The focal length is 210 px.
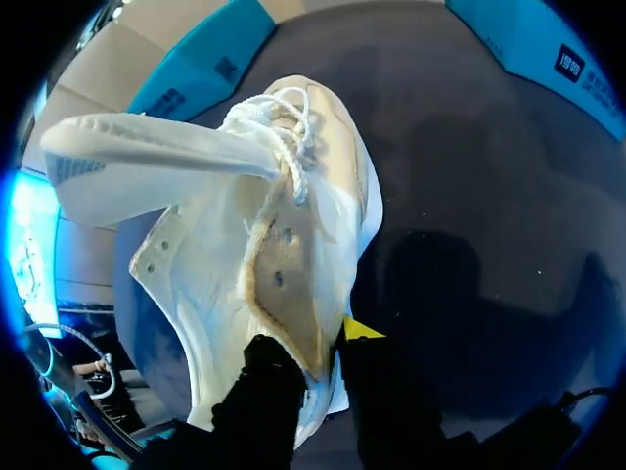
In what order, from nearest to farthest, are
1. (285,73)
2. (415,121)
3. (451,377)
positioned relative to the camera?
(451,377), (415,121), (285,73)

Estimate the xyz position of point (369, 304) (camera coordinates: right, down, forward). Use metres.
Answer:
(0.031, 0.047, 0.146)

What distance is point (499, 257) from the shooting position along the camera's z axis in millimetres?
115

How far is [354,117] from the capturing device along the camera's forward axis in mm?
170

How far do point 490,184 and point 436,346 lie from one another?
5.22 inches

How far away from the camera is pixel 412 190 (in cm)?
14.5

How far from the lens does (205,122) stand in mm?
268

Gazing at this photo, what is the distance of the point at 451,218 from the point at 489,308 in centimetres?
7.6

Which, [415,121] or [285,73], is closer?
[415,121]

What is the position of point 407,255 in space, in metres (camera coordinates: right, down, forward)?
(0.058, 0.010, 0.141)

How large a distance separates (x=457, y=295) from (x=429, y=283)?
0.078ft

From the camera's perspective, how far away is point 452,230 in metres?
0.131

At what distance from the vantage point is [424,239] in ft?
0.452

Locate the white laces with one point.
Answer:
(284, 123)

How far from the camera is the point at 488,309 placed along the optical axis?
11.2 cm

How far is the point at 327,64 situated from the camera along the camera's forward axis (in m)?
0.196

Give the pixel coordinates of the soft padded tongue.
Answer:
(148, 148)

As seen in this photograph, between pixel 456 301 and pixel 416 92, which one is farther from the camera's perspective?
pixel 416 92

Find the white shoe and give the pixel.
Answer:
(293, 245)

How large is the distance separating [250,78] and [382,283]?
359 millimetres
